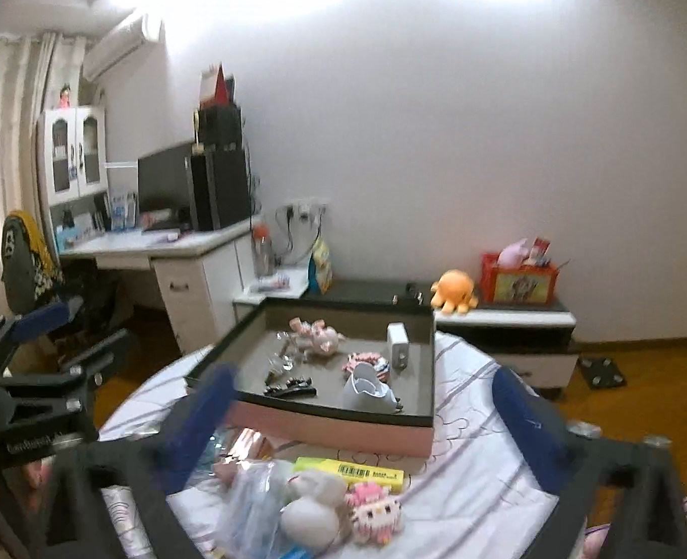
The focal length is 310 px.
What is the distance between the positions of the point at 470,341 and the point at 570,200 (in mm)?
839

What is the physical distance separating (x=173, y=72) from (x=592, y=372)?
294.0cm

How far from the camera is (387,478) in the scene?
0.776 feet

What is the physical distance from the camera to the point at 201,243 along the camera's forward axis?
1128mm

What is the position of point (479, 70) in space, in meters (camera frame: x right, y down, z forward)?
(0.589, -0.936, 1.054)

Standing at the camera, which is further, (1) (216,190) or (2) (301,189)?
(2) (301,189)

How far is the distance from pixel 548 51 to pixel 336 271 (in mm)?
1565

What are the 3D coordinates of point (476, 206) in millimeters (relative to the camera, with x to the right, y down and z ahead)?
(598, -332, 1285)

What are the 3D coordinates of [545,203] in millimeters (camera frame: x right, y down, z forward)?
(931, -356, 1188)

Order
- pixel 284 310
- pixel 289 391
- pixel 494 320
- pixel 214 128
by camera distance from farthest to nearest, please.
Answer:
1. pixel 214 128
2. pixel 494 320
3. pixel 284 310
4. pixel 289 391

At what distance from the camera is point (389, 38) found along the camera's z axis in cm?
109.6

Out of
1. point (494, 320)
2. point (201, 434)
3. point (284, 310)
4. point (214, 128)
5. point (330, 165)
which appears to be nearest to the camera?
point (201, 434)

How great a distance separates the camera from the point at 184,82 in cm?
139.7

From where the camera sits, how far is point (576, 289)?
4.170 ft

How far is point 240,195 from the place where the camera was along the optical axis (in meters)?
1.40

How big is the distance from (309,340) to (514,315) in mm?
979

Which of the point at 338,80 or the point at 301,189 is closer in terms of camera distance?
the point at 338,80

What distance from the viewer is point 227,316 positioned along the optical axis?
4.235 ft

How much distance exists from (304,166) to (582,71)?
4.887 feet

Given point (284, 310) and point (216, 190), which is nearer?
point (284, 310)

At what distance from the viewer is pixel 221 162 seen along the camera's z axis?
1241 mm

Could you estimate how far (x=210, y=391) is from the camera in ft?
0.30

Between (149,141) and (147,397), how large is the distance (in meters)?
1.92
